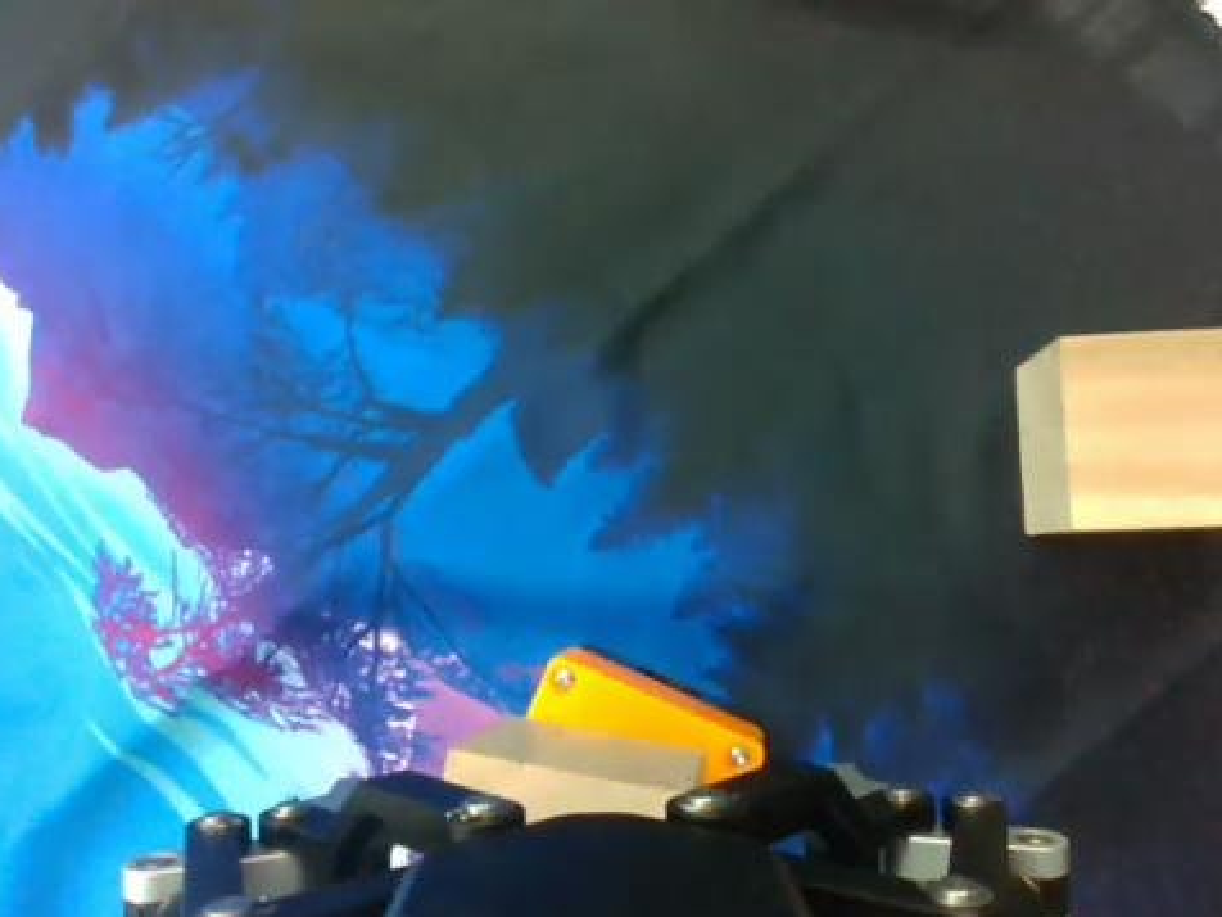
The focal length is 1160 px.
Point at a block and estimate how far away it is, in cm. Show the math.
Location: (1148, 407)
Opposite edges: (1143, 332), (1154, 527)
Size in pixels = sqrt((1154 - 1143)^2 + (527 - 332)^2) = 195 px
Physical size ≈ 5.9 cm
Distance = focal length * physical size / size in pixels = 1160 * 5.9 / 195 = 35.1 cm
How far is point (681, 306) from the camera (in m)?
0.429
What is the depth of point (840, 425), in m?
0.418
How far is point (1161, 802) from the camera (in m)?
0.395
